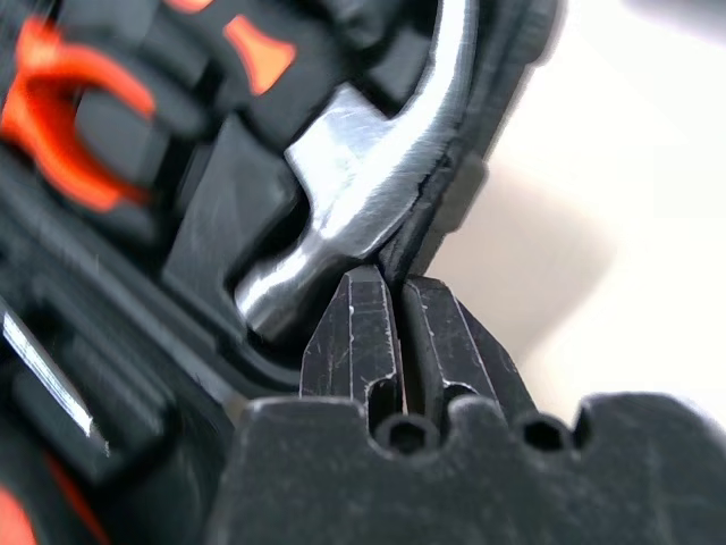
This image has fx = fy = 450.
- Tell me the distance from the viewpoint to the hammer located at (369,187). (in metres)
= 0.098
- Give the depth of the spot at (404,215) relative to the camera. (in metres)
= 0.098
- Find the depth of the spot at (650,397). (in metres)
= 0.053
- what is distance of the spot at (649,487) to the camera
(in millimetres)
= 43
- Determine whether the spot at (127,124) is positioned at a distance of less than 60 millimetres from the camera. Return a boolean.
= False
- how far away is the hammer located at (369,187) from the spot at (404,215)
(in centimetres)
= 1.0
